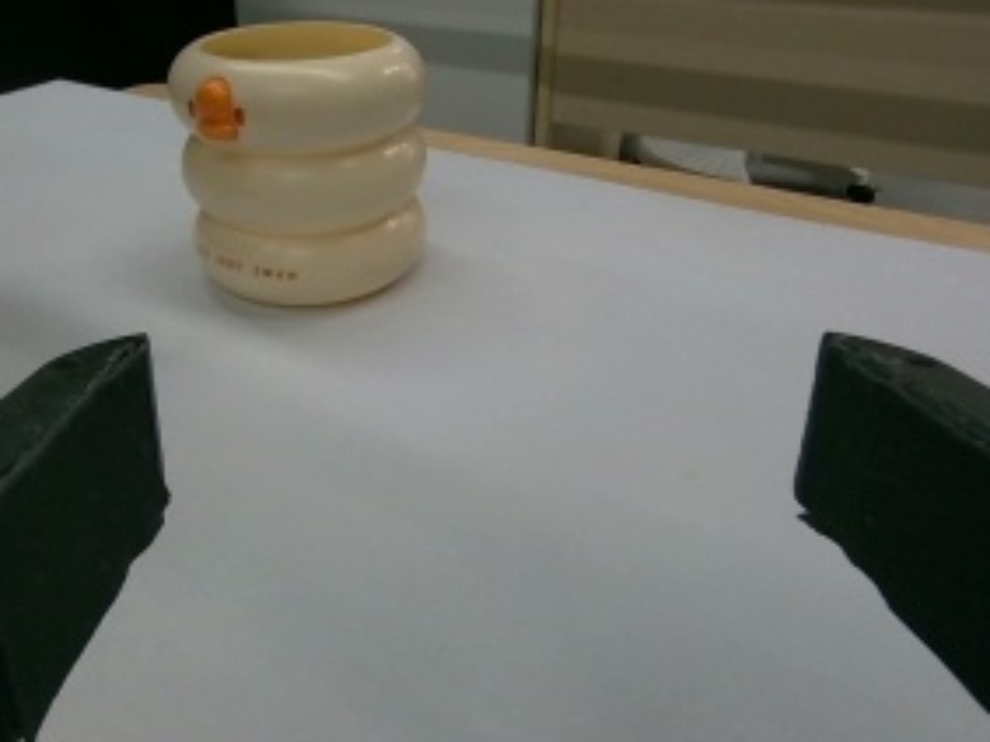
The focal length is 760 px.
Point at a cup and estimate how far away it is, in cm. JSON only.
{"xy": [295, 92], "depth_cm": 26.9}
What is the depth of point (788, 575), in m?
0.198
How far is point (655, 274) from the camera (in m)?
0.344
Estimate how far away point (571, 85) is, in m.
1.511
